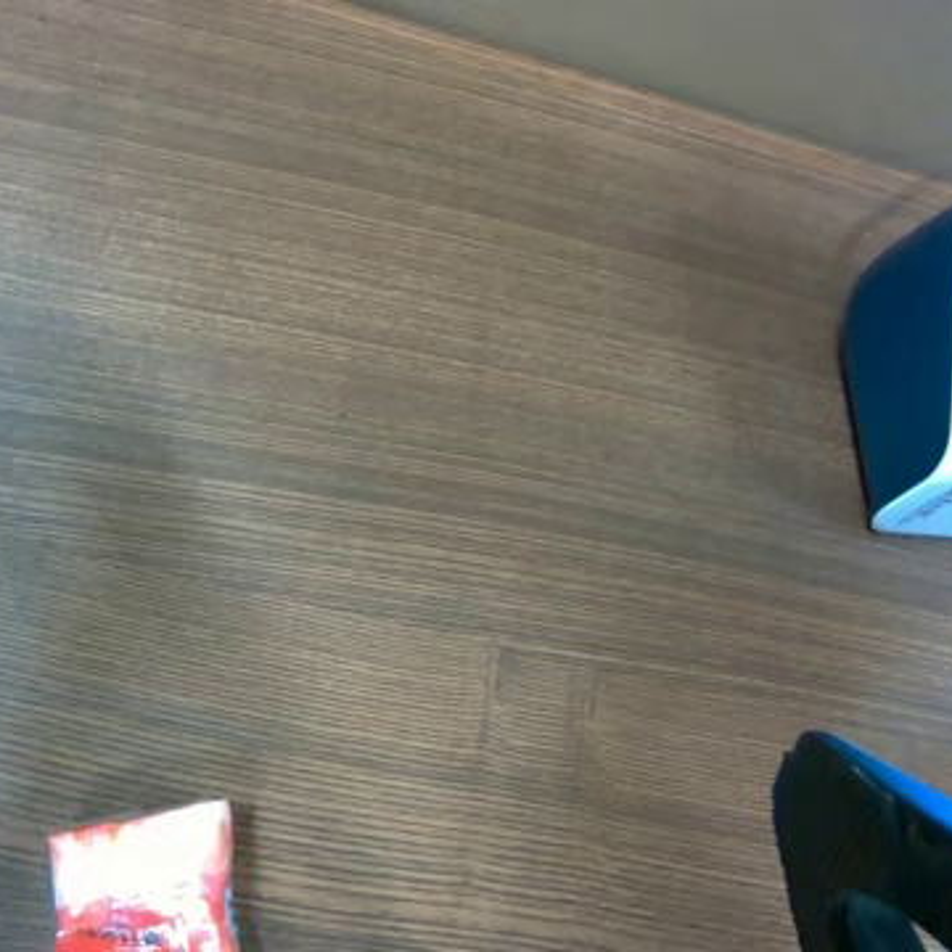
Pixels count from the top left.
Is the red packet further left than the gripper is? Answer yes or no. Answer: Yes
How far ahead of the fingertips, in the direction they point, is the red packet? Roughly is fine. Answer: Roughly 10 centimetres.
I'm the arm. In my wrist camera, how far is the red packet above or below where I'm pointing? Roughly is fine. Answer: Offset is 14 centimetres down.
